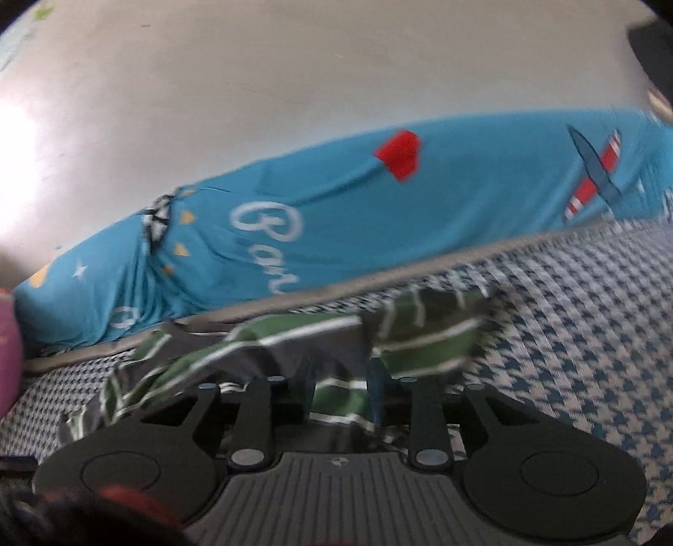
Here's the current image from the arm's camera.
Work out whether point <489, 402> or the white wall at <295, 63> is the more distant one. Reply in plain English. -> It's the white wall at <295, 63>.
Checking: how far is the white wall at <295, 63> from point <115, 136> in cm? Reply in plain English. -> About 31.8 cm.
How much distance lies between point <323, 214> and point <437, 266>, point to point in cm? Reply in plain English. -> About 14.9 cm.
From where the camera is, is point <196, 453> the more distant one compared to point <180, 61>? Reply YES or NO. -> NO
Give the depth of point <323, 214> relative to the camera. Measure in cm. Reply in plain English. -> I'd say 36.2 cm.
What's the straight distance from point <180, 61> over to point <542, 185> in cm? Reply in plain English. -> roughly 55.3 cm
